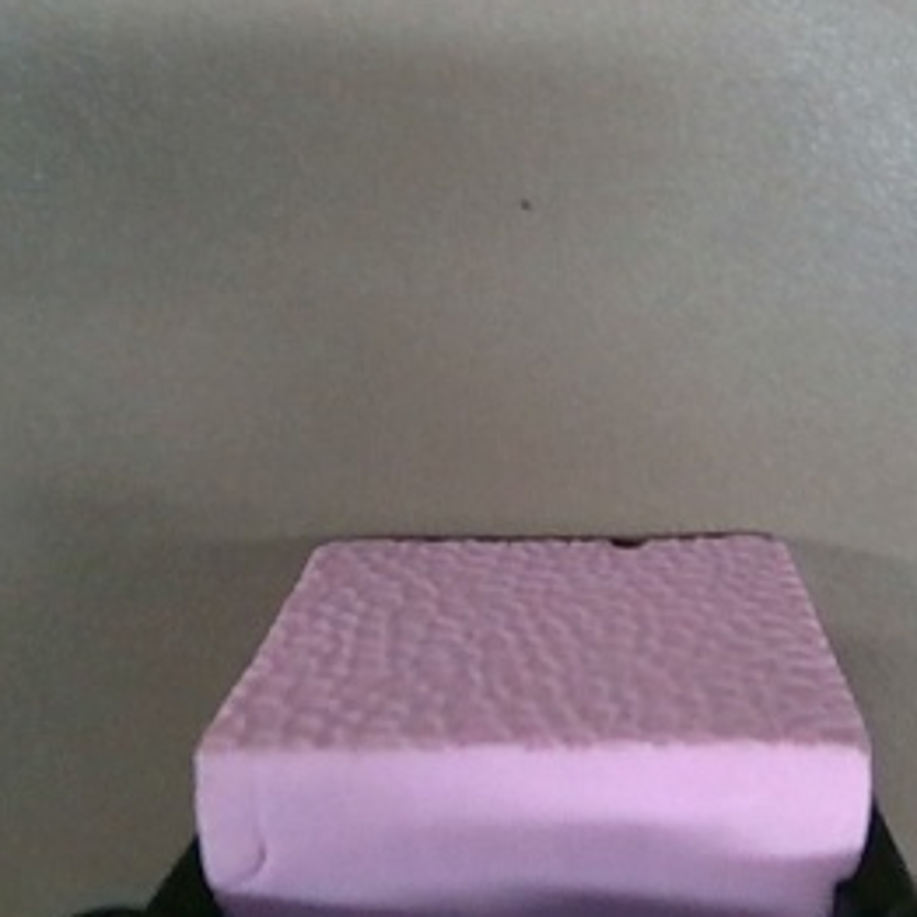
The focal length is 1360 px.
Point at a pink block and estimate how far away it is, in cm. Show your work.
Pixel: (533, 799)
Endpoints: (205, 843), (863, 831)
Size in the image = sqrt((863 - 205)**2 + (843 - 831)**2) = 658 px
Physical size ~ 5.9 cm
Depth = focal length * physical size / size in the image = 1360 * 5.9 / 658 = 12.2 cm
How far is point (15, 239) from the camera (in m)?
0.17
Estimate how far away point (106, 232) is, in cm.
17.1
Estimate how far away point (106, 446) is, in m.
0.17
